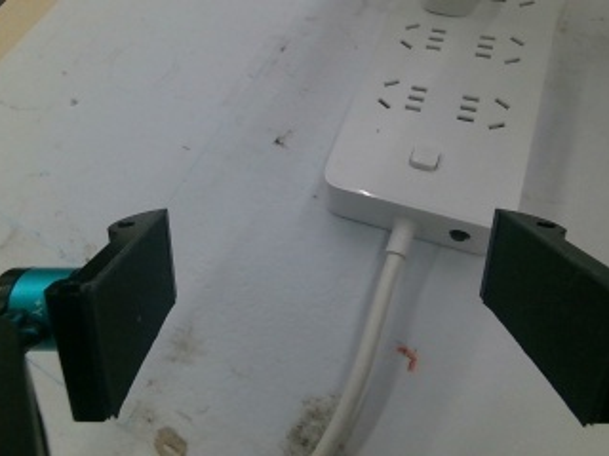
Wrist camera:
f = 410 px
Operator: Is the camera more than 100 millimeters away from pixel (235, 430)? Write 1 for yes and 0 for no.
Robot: 1
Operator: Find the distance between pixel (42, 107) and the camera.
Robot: around 28.4 centimeters
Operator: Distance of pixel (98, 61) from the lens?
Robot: around 29.7 centimeters
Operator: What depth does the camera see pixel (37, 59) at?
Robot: around 30.8 centimeters
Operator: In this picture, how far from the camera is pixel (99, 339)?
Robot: around 7.1 centimeters
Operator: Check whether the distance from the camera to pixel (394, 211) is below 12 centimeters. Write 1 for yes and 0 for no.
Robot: 0
